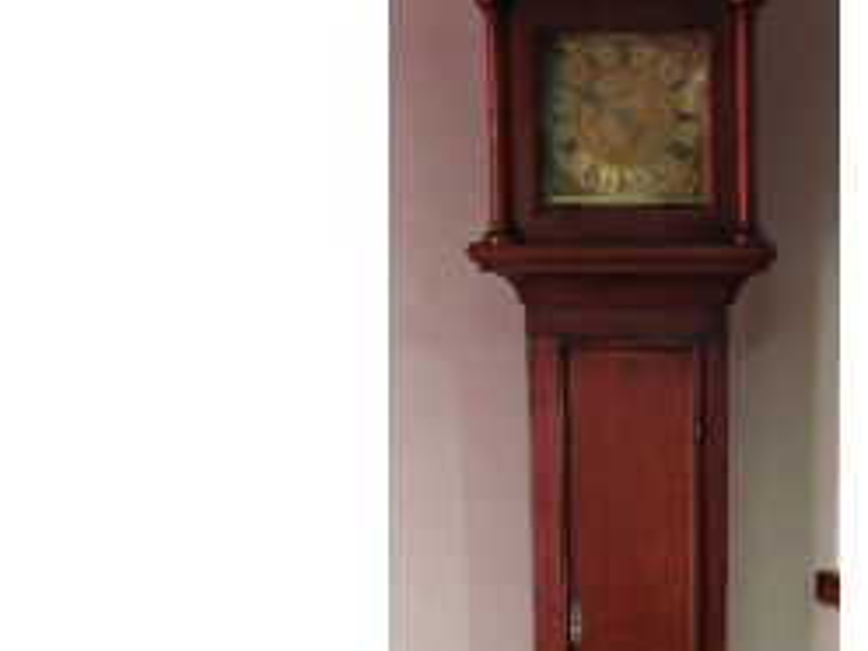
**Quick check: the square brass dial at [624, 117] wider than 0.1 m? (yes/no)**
yes

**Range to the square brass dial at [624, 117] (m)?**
around 2.389 m

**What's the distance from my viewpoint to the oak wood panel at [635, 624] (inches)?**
around 97.3 in

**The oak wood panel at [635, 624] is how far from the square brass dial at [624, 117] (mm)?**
around 757 mm

